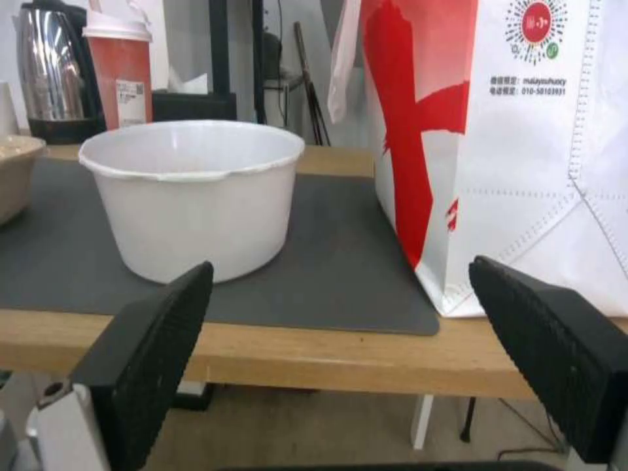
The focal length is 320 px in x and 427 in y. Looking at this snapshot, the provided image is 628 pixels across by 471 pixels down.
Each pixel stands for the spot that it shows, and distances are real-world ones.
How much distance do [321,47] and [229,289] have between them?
2850mm

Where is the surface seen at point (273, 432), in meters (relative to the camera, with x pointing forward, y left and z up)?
(1.206, 0.158, -0.556)

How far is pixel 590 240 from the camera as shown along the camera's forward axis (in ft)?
0.828

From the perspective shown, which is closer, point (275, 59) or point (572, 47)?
point (572, 47)

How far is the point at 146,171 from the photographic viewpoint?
16.19 inches

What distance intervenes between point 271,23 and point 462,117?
2.611 meters

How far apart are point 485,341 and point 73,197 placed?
56.0cm

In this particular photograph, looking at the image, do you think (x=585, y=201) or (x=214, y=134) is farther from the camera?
(x=214, y=134)

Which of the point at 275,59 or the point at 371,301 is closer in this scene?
the point at 371,301

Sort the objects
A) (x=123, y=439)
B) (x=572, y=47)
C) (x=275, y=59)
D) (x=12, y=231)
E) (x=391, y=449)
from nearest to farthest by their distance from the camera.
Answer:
1. (x=123, y=439)
2. (x=572, y=47)
3. (x=12, y=231)
4. (x=391, y=449)
5. (x=275, y=59)

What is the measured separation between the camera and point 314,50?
281.6 centimetres

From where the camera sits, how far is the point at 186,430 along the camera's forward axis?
3.846 feet

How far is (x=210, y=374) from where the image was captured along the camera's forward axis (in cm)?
22.0

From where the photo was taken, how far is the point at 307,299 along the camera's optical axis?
0.289 m

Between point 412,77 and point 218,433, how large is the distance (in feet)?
3.944

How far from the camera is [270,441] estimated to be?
1.182 m

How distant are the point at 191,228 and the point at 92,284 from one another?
0.120 m

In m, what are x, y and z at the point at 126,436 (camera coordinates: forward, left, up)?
(0.071, 0.043, -0.033)

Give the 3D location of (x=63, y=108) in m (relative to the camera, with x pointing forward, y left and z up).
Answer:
(0.730, 0.589, 0.230)

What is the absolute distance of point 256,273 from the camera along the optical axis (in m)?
0.326

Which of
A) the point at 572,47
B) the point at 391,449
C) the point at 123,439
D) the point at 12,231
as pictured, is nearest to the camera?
the point at 123,439

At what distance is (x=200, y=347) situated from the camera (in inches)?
8.90

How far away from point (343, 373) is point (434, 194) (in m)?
0.138
